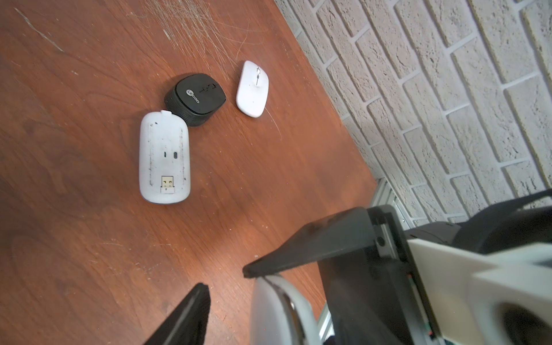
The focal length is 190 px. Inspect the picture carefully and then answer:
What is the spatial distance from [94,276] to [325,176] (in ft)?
1.346

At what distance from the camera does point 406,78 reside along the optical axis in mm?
468

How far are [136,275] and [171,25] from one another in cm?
35.2

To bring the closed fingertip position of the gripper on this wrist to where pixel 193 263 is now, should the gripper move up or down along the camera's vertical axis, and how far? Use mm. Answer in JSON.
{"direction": "down", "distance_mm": 52}

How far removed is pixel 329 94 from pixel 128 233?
588mm

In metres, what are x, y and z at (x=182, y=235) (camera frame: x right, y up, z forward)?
(-0.114, -0.070, 0.247)

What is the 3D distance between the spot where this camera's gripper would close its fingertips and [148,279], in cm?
19.3

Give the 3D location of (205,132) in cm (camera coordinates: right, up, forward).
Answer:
(-10.3, 6.6, 30.2)

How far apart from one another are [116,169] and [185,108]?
0.109 metres

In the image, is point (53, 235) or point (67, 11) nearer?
point (53, 235)

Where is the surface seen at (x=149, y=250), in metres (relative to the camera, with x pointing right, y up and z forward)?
(-0.141, -0.079, 0.224)

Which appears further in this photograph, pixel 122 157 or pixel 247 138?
pixel 247 138

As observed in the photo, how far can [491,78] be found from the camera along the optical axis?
1.283 feet

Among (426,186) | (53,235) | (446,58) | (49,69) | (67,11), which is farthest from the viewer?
(426,186)

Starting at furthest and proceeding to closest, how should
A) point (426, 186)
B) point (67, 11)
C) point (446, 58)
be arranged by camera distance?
point (426, 186) → point (446, 58) → point (67, 11)

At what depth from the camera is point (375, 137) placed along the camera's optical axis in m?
0.581

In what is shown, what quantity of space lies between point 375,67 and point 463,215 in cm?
46.7

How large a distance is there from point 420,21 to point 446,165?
334 millimetres

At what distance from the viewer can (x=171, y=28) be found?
316mm

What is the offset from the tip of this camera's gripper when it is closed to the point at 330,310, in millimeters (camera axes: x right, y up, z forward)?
(29, -11, 1)

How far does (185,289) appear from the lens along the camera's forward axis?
234mm

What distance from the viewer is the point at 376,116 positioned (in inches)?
21.59

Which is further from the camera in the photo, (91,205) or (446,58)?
(446,58)

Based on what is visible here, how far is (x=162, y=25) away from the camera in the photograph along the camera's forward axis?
1.008 ft

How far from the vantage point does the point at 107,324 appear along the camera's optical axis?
190 mm

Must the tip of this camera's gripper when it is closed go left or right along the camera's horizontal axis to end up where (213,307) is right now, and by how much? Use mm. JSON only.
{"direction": "left", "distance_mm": 75}

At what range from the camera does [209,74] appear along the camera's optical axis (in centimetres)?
33.5
